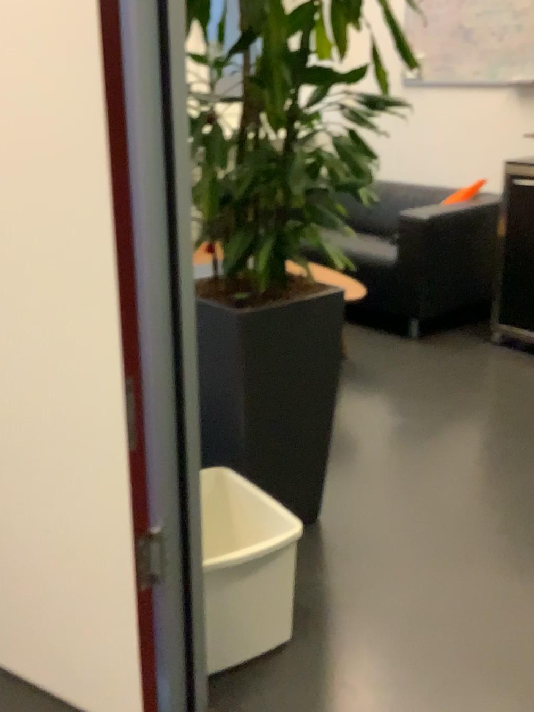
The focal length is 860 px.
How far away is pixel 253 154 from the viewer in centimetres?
226

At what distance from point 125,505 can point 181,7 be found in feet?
3.90

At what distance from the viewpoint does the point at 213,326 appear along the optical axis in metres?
2.23

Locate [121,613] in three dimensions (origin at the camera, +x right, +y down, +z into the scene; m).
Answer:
(-0.29, 0.51, 1.72)

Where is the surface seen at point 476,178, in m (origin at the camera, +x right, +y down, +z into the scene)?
(1.17, -0.99, 4.79)

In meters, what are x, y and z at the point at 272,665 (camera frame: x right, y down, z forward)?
(0.01, 0.74, 2.08)

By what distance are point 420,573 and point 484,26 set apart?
128 inches

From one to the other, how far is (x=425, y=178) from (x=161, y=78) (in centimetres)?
367

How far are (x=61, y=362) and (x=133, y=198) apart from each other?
1.12 feet

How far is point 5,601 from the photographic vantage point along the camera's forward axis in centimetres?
193

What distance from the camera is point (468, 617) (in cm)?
224

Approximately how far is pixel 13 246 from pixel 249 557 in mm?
893

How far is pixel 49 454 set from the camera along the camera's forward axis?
1.70m

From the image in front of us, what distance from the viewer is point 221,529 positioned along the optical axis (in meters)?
2.07

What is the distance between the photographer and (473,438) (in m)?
3.30

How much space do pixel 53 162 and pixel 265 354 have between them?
39.3 inches

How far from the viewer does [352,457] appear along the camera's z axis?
10.3ft

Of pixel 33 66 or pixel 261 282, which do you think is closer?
pixel 33 66

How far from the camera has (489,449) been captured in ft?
10.5
